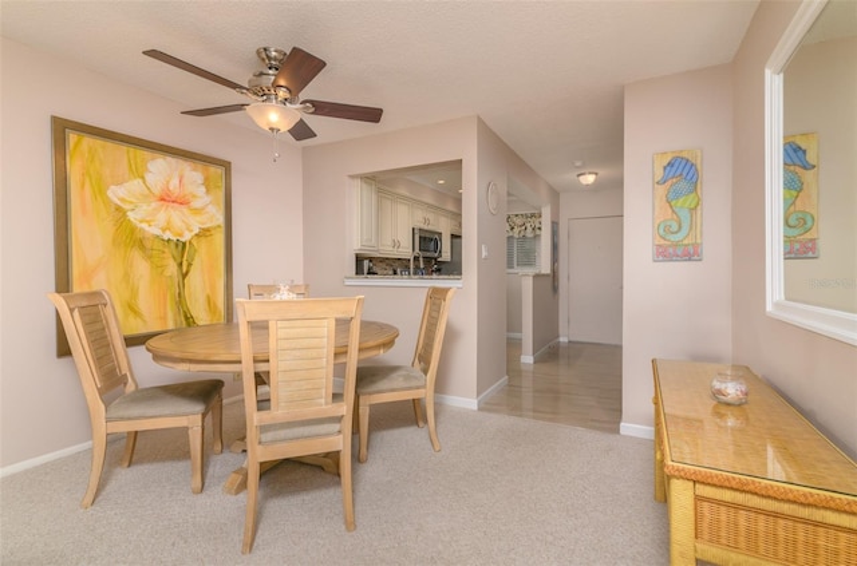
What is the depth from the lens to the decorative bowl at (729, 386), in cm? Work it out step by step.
Opposite edges: (710, 388), (748, 388)
Physical size across the line of sight ≈ 13.1 cm
Size in the image = 748 − 710 = 38 px
Focal length ≈ 380 px
Distance = focal length × physical size / size in the image = 380 × 13.1 / 38 = 131.0 cm
